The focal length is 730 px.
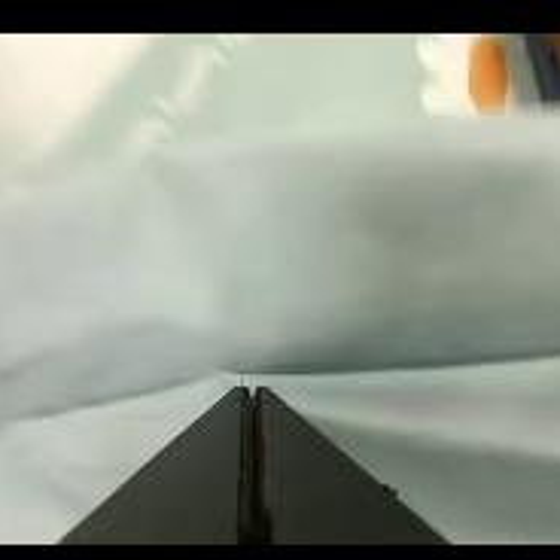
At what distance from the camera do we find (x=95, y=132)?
0.714ft

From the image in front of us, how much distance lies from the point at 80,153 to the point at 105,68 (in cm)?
2.7

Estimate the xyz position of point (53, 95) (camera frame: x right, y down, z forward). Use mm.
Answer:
(-64, -52, 207)

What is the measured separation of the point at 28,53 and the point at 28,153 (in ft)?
0.089

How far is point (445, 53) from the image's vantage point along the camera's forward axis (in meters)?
0.334

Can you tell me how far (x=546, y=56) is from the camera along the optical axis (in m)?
0.378

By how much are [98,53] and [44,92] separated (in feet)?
0.072

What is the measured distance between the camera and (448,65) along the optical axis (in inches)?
13.22

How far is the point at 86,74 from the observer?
8.40 inches

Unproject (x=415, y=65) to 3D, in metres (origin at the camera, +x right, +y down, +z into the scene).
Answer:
(0.058, -0.092, 0.318)

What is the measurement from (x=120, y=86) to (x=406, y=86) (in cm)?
14.1

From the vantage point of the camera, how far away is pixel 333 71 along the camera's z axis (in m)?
0.285

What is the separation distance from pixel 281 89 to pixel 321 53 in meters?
0.025

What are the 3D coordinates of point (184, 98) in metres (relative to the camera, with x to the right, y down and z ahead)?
(-0.031, -0.059, 0.239)

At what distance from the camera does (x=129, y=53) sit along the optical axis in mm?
223

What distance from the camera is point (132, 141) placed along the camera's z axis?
22.7 centimetres

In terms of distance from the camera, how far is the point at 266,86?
26.3 cm
